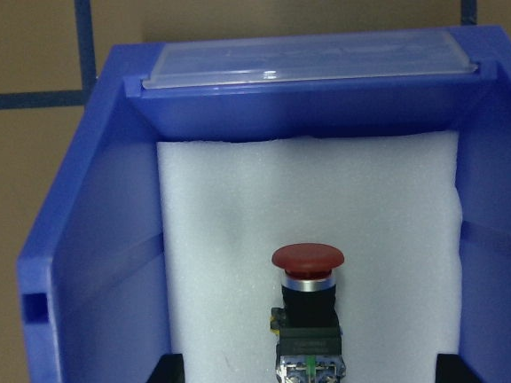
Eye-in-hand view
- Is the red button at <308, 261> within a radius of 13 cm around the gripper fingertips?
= yes
